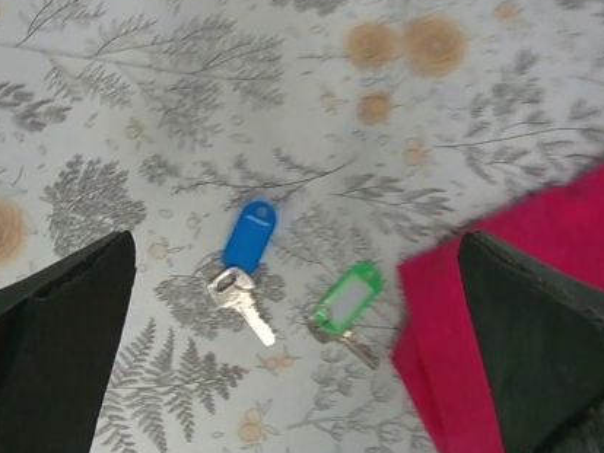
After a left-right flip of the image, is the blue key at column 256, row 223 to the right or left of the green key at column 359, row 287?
right

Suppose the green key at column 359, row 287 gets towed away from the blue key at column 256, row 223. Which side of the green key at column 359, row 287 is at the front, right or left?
right

